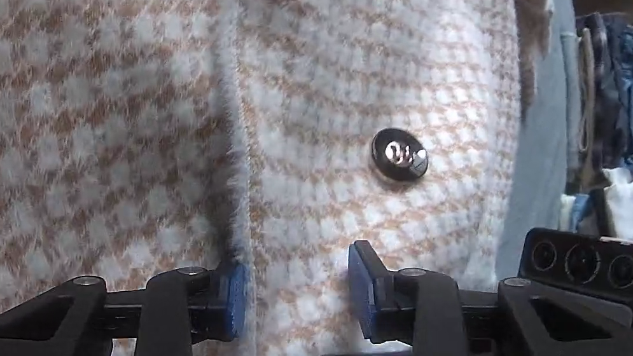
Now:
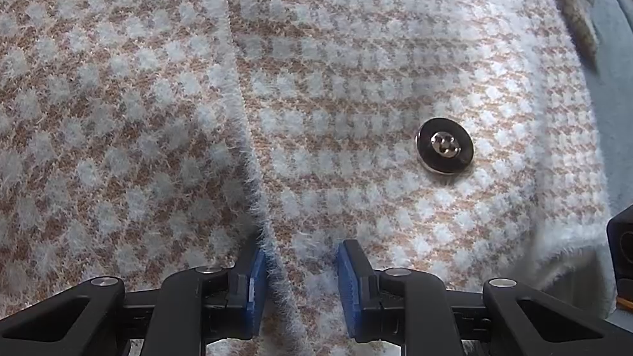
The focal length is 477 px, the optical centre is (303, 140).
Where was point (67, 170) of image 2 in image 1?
[20, 90]
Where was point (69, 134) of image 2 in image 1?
[32, 49]
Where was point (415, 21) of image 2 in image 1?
[398, 31]
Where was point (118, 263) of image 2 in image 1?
[48, 205]
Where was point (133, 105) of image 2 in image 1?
[109, 35]
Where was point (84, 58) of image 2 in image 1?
out of view
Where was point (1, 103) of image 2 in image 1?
out of view
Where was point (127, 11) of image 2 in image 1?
out of view
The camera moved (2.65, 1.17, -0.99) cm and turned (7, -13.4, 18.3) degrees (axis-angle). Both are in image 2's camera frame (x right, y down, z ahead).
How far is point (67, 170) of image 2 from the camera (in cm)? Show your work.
In image 1: (20, 90)
Lens distortion: too large to triangulate
Depth by eye ≈ 13.6 cm
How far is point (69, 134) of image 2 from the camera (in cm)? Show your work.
In image 1: (32, 49)
Lens distortion: too large to triangulate
Depth by eye ≈ 13.9 cm
